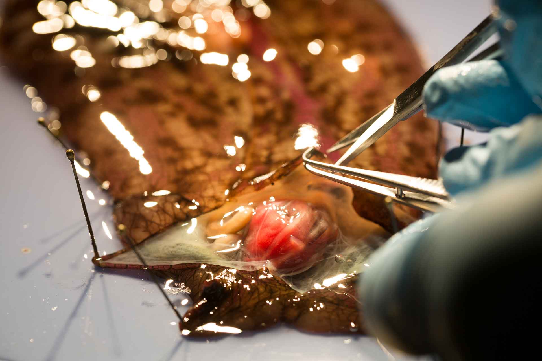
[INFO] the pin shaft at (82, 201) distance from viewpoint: 14.2 cm
